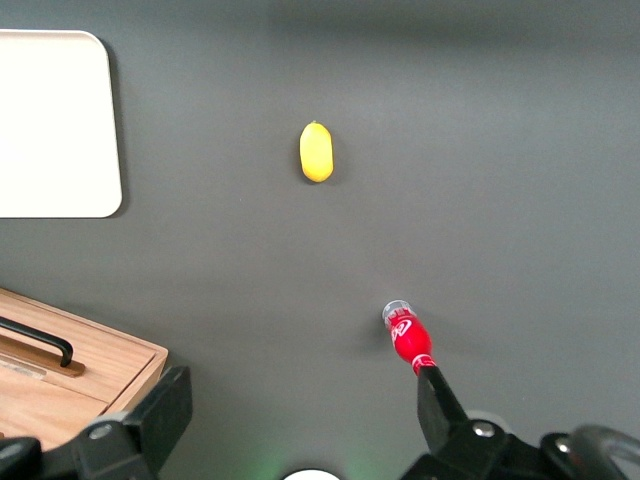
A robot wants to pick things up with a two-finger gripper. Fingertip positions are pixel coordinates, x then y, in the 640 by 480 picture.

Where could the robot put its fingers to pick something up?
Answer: [[293, 153], [337, 151]]

